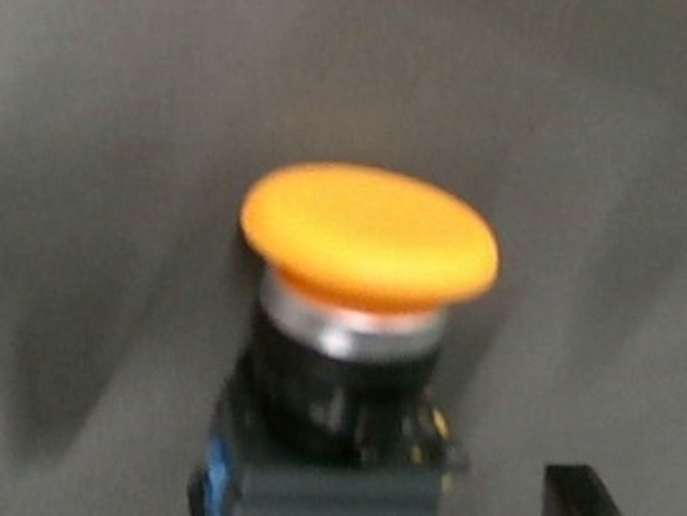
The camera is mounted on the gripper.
**Is the spot at pixel (513, 56) located more distant from the camera compared to the spot at pixel (337, 388)?**
yes

**How far off is the spot at pixel (531, 97) from whoever took this picture?**
170 millimeters

**From where this photo was taken, how far away is the spot at pixel (117, 54)?**
148 millimeters

**Range to the spot at pixel (372, 423)?**
139 millimeters

**Can you tell how far the spot at pixel (74, 380) is from the camera?**
165 millimeters

**Between the spot at pixel (372, 423) and the spot at pixel (513, 56), how far is it?**
68 millimeters

**Camera distance of the spot at pixel (433, 385)?**
184 millimeters

**If you measured straight from the spot at pixel (531, 97) to the spot at pixel (433, 385) with a ruler, what would you get?**
56 millimeters

